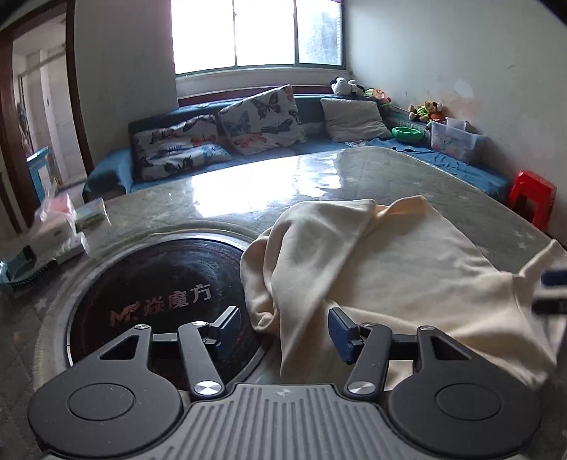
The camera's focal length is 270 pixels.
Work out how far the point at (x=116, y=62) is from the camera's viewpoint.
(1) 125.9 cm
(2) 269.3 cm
(1) 125.9 cm
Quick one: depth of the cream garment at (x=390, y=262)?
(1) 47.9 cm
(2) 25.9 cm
(2) 25.9 cm
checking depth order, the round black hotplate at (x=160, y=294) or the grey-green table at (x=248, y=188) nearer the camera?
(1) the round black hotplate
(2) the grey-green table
(1) the round black hotplate
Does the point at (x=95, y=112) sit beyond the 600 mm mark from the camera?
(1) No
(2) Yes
(2) Yes
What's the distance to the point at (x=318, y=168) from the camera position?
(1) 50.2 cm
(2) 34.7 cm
(1) 50.2 cm
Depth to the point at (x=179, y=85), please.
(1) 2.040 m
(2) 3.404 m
(1) 2.040 m
